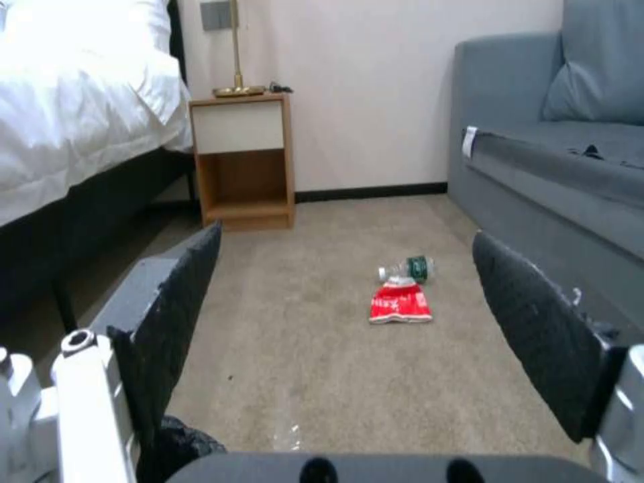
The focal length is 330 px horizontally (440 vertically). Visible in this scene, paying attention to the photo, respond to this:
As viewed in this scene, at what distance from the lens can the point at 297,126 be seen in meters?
1.718

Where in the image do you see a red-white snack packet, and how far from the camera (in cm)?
(400,304), 92.2 cm

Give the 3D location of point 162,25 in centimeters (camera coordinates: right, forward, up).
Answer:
(-70.7, 144.9, 71.1)

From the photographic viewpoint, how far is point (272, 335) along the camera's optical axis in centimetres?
88.4

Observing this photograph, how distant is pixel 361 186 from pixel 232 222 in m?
0.713

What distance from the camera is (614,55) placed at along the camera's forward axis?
1222mm

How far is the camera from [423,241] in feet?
4.358

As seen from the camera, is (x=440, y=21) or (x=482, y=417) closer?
(x=482, y=417)

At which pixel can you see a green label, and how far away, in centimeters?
(418, 269), 103.4 centimeters

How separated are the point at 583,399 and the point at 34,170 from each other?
0.831 m

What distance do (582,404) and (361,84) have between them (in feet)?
5.617

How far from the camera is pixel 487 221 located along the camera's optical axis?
1.313m

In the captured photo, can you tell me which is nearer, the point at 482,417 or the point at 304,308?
the point at 482,417

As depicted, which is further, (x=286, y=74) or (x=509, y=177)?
(x=286, y=74)

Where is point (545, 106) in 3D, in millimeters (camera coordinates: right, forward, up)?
(1028, 1496, 456)

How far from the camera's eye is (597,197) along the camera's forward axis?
75.6 centimetres

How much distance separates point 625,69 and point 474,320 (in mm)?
965

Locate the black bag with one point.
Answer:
(181,439)

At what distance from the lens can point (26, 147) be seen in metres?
0.604

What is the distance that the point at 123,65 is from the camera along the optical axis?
1018mm
